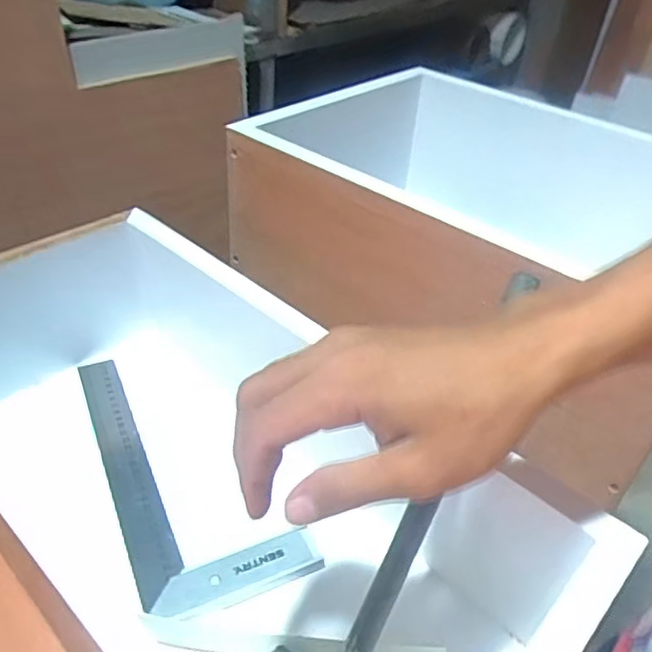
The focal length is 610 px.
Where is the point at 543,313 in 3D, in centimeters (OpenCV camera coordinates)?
(9.7, -0.6, 27.4)

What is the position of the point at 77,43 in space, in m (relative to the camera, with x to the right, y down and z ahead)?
(-0.483, -0.550, 1.196)

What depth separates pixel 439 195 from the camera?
0.868 meters

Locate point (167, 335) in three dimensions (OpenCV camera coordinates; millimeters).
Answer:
(-190, 12, 735)

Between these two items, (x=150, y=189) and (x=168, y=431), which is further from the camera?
(x=150, y=189)

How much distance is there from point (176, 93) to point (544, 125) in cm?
86.7

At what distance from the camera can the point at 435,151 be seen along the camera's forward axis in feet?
2.688

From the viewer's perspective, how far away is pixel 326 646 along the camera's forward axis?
419 mm

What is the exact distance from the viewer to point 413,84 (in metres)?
0.820

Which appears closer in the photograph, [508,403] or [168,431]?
[508,403]

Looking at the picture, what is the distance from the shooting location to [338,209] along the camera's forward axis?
594mm

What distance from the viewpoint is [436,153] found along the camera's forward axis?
2.695ft

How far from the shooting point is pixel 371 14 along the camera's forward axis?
1862mm

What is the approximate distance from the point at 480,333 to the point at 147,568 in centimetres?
33.9

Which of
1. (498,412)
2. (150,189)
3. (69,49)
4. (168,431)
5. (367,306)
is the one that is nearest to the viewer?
(498,412)

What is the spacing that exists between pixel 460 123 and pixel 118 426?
1.842 feet

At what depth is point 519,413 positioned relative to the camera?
9.96 inches

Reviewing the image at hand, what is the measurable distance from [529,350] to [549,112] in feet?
2.202

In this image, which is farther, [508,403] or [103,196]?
[103,196]

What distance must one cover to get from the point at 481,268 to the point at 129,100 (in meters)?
1.034

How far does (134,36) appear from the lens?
51.37 inches

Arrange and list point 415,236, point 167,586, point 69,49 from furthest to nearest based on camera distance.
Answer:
point 69,49 > point 415,236 > point 167,586

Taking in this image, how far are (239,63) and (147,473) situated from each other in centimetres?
121.5
